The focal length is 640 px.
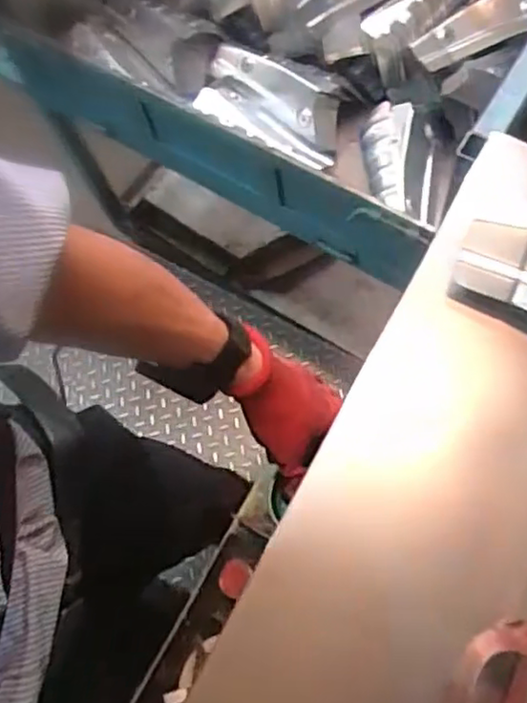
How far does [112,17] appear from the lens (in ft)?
4.411

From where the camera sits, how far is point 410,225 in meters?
0.946

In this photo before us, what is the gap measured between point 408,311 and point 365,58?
80.9cm

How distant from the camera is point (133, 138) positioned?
4.126ft

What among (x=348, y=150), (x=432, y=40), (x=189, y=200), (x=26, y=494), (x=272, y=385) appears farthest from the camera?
(x=189, y=200)

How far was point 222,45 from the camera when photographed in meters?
1.276

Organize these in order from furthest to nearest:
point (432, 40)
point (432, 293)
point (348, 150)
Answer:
point (348, 150)
point (432, 40)
point (432, 293)

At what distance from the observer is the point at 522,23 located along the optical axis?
1087 mm

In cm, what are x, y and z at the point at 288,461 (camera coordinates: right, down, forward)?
(2.3, 9.0, 56.2)

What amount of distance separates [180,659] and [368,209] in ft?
2.136

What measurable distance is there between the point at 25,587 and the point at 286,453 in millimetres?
213

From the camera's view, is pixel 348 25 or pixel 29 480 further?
pixel 348 25

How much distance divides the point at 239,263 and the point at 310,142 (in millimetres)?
544

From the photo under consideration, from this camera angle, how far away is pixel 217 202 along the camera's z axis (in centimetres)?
186.8

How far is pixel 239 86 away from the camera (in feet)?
4.210

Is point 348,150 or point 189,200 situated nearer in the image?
point 348,150

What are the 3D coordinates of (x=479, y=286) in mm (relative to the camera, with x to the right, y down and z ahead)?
(201, -61, 580)

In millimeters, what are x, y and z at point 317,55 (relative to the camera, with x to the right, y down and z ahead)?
(111, -612, 1260)

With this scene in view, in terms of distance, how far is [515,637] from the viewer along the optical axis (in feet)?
1.537

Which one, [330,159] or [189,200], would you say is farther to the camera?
[189,200]

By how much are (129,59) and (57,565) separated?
1.172 m

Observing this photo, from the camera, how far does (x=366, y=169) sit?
1.228m

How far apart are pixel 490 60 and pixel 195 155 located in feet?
1.880
